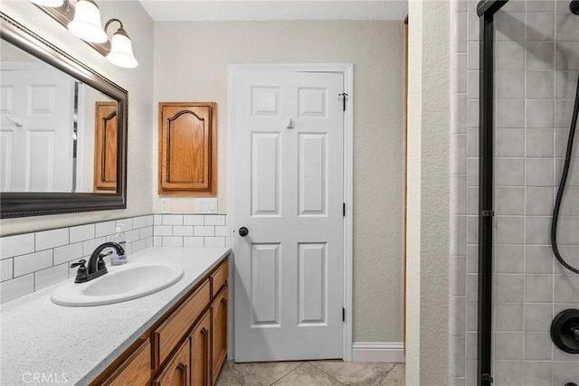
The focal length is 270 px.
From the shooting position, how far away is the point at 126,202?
170 centimetres

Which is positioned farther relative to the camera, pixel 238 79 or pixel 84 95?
pixel 238 79

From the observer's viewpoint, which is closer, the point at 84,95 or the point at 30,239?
the point at 30,239

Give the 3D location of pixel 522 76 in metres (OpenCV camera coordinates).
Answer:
(0.85, -0.43, 0.99)

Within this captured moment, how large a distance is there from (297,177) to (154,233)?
44.6 inches

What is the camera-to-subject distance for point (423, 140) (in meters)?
1.01

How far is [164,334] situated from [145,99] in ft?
5.22

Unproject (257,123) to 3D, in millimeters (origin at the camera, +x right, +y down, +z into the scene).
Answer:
(-233, -505, 1964)

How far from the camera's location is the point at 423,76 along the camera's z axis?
1009mm

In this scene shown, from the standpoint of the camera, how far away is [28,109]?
1.04 m

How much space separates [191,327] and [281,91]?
62.5 inches

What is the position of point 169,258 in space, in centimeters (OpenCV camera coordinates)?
(-73, 40, 165)

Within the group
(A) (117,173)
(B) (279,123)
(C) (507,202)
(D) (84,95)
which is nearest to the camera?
(C) (507,202)

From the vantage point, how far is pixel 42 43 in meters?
1.09

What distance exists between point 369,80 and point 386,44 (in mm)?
291

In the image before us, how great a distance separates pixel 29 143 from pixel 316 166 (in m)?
1.52

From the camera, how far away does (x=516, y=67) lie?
991 mm

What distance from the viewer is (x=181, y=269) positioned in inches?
50.8

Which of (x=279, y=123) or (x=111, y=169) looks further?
(x=279, y=123)

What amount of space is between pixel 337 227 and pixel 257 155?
2.58 ft

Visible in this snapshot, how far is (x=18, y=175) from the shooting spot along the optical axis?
100cm

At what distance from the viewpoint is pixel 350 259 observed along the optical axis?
1.97 m

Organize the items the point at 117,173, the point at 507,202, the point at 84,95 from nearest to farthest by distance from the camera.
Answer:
1. the point at 507,202
2. the point at 84,95
3. the point at 117,173
